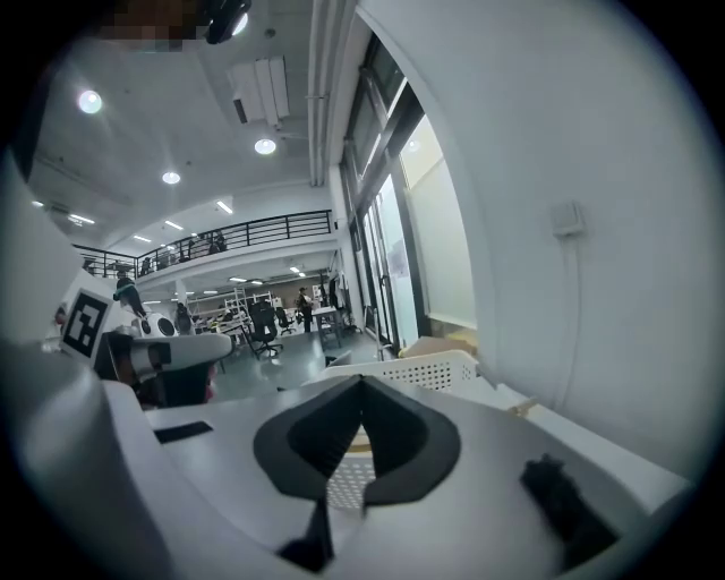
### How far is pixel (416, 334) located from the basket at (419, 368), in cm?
approx 168.5 cm

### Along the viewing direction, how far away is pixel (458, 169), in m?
Close to 0.553 m.

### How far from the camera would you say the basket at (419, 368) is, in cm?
It's about 40.4 cm away.

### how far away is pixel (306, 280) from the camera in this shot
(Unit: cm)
I'd estimate 478.6 cm.

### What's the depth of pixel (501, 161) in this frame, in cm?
It's roughly 38.0 cm from the lens.

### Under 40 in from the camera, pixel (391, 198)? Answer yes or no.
no

